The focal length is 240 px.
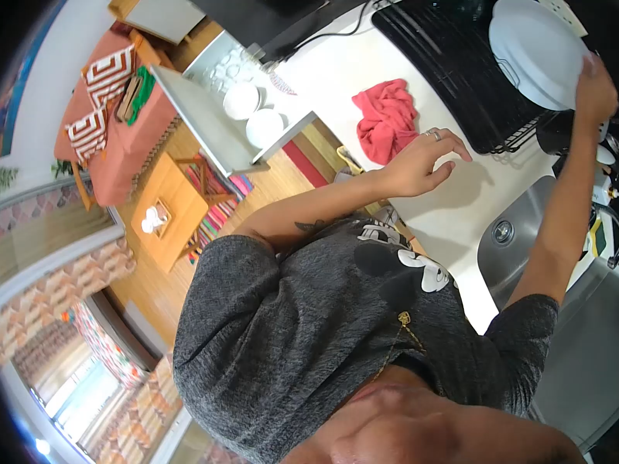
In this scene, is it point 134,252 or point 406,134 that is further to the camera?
point 134,252

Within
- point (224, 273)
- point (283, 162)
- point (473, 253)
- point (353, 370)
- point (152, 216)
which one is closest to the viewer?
point (353, 370)

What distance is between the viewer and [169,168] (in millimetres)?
1123

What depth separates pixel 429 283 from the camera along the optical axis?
22.8cm

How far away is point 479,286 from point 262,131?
0.847 m

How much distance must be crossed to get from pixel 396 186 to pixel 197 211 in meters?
1.079

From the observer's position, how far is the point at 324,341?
0.178 m

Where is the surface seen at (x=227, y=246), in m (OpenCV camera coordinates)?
(-0.093, 0.016, 0.259)

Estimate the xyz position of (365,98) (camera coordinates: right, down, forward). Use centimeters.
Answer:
(10.4, -26.9, 41.3)

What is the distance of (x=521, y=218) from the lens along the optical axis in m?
0.590

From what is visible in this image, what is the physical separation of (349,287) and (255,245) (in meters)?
0.118

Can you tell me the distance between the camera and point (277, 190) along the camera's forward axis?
1.438m

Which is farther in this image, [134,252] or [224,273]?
[134,252]

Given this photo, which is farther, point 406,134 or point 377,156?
point 377,156

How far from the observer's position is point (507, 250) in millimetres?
646

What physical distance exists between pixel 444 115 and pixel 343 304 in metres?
0.455

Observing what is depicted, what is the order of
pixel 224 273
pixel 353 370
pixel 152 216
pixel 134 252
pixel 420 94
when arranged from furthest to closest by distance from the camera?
pixel 134 252, pixel 152 216, pixel 420 94, pixel 224 273, pixel 353 370

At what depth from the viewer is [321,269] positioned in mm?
243

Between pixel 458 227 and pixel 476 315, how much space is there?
27.9 centimetres

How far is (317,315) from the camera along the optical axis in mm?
187

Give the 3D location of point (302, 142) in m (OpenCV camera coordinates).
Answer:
(-0.049, -0.538, 1.361)

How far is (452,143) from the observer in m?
0.251

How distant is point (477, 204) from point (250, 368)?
544 mm
